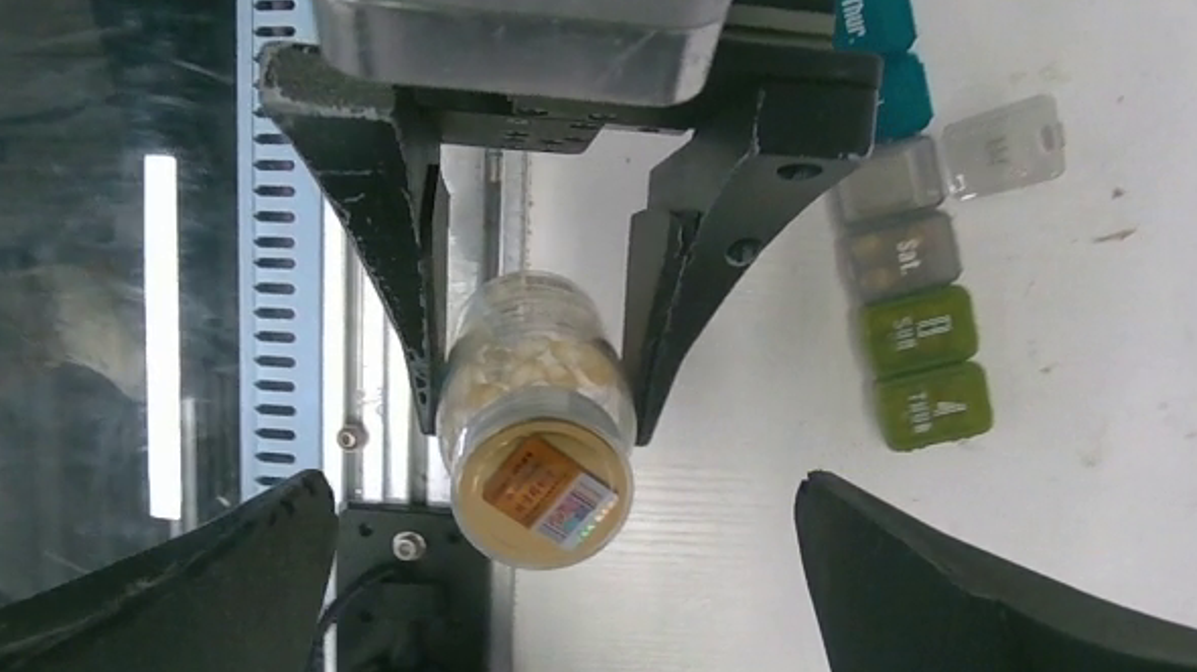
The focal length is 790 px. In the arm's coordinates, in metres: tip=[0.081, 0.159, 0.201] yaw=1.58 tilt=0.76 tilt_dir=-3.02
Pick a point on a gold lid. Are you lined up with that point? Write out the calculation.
Gold lid: at (542, 467)
Spot straight below the gripper: (577, 465)
Gap right in the picture: about -0.007 m
Gap up in the picture: about -0.001 m
Picture right, in the arm's axes = (cos(yaw), sin(yaw)) = (cos(1.58), sin(1.58)) = (-0.009, 1.000)
Picture up, in the arm's axes = (-sin(yaw), cos(yaw)) = (-1.000, -0.009)
Move = gap right * picture right + gap up * picture up = -0.007 * (-0.009, 1.000) + (-0.001) * (-1.000, -0.009) = (0.001, -0.007) m
New position = tip + move = (0.081, 0.159) + (0.001, -0.007) = (0.082, 0.152) m
Distance to move = sqrt(0.001^2 + (-0.007)^2) = 0.007 m
Lined up (within 0.02 m)? 0.007 < 0.02, so yes
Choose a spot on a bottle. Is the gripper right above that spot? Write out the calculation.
Bottle: at (538, 409)
Spot straight below the gripper: (577, 465)
Gap right in the picture: about -0.008 m
Gap up in the picture: about 0.011 m
Picture right, in the arm's axes = (cos(yaw), sin(yaw)) = (cos(1.58), sin(1.58)) = (-0.009, 1.000)
Picture up, in the arm's axes = (-sin(yaw), cos(yaw)) = (-1.000, -0.009)
Move = gap right * picture right + gap up * picture up = -0.008 * (-0.009, 1.000) + 0.011 * (-1.000, -0.009) = (-0.011, -0.008) m
New position = tip + move = (0.081, 0.159) + (-0.011, -0.008) = (0.070, 0.151) m
Distance to move = sqrt((-0.011)^2 + (-0.008)^2) = 0.014 m
Lined up (within 0.02 m)? 0.014 < 0.02, so yes
